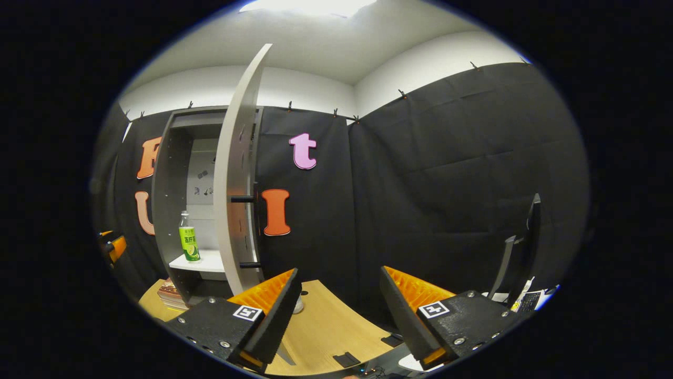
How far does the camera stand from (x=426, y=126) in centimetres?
79.2

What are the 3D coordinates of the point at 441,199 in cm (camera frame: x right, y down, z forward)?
(50.5, 3.7, 69.9)

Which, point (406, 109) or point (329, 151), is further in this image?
point (329, 151)

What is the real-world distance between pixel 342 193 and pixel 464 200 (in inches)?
32.16

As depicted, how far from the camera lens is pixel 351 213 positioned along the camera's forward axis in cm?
122.1

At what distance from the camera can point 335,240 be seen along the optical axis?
1.112 metres

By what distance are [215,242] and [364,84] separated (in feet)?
8.981

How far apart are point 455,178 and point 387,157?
0.492 meters

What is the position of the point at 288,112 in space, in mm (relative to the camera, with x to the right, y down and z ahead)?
(-388, -739, 1175)

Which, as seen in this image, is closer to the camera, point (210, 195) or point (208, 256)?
point (208, 256)

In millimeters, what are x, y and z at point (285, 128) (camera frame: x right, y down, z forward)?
(-377, -538, 1116)

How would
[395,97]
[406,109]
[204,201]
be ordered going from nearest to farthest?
1. [204,201]
2. [406,109]
3. [395,97]

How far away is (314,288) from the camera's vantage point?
2.735 feet

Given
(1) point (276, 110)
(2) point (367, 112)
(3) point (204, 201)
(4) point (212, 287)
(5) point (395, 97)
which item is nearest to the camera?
(4) point (212, 287)

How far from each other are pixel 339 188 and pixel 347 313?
92.0cm

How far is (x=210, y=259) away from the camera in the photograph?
44.7 cm

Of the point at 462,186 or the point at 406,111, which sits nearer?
the point at 462,186

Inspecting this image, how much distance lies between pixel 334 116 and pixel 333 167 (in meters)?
0.594

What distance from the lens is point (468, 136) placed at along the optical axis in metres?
0.578

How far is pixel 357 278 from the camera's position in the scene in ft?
3.723

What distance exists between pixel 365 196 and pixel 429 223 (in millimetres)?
546

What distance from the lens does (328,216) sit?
1.126 m

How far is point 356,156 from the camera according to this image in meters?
1.307
